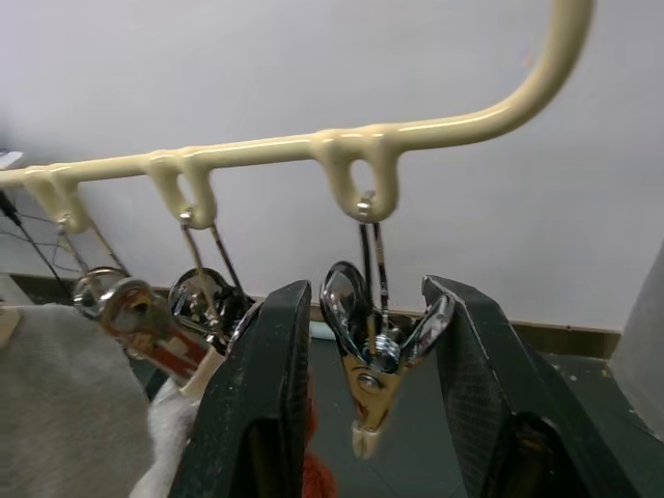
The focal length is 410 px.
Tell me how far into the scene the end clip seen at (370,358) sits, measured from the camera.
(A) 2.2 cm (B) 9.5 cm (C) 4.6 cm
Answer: (B)
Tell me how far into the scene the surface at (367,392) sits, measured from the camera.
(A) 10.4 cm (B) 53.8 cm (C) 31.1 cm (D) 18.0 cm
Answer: (A)
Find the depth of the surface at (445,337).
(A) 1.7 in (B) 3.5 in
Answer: (B)
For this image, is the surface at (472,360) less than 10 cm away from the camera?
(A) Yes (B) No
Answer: (A)
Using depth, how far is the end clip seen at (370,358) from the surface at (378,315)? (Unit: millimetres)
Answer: 11 mm.
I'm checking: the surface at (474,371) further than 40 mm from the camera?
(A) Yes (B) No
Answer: (A)
